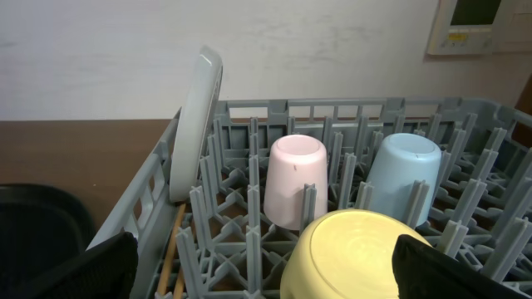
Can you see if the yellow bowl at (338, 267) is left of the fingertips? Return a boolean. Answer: False
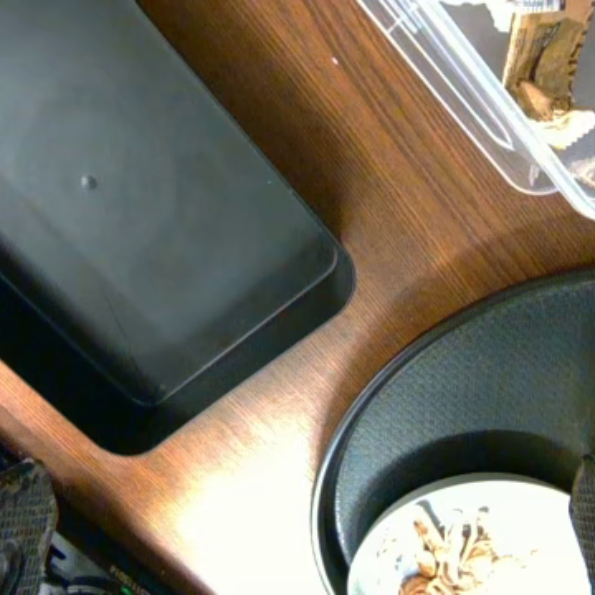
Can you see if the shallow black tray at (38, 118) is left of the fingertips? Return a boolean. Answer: True
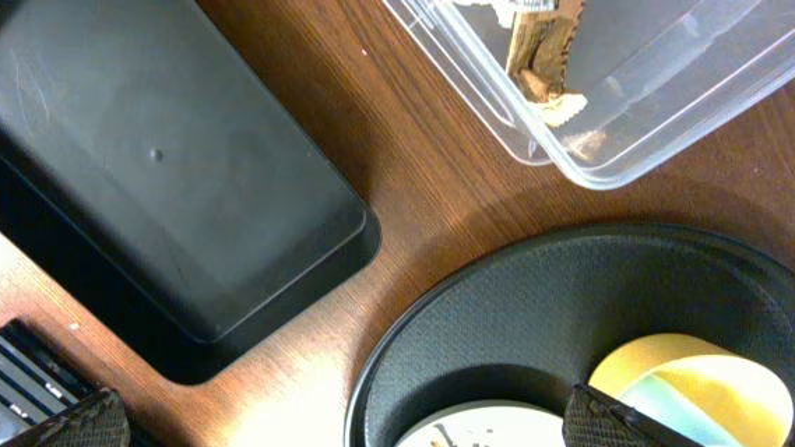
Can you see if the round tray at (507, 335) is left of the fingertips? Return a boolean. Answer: False
